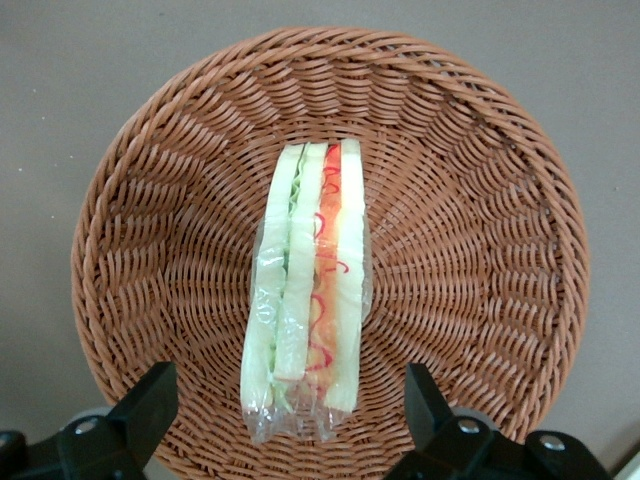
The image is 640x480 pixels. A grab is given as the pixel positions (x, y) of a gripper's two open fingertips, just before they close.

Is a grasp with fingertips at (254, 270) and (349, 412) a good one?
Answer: No

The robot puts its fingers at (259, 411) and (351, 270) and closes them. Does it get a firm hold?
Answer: No

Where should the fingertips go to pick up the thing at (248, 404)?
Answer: [[237, 292], [377, 357]]

